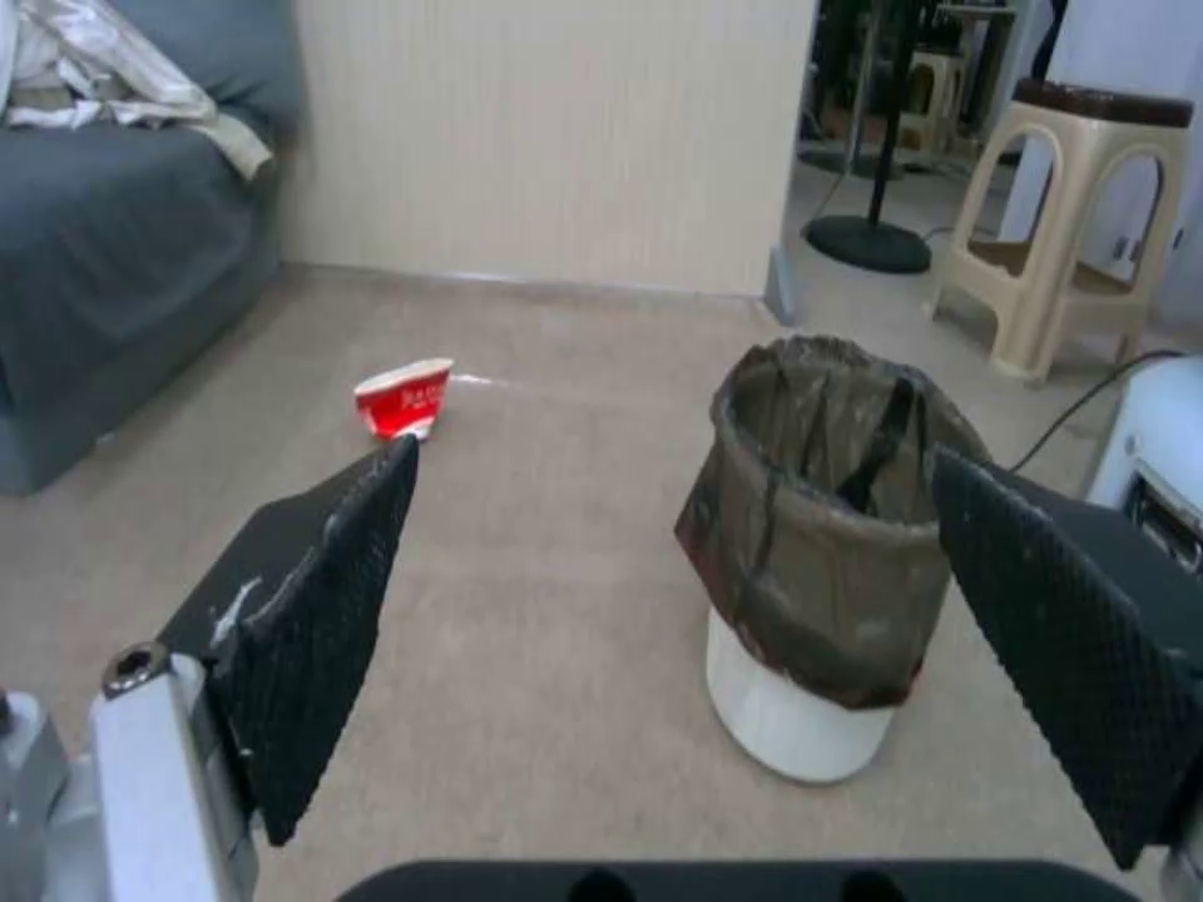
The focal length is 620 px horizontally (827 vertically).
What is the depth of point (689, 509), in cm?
62.1
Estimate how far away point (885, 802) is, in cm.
55.8
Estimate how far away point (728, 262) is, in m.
1.498
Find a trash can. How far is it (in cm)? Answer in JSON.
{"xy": [822, 553], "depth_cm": 46.5}
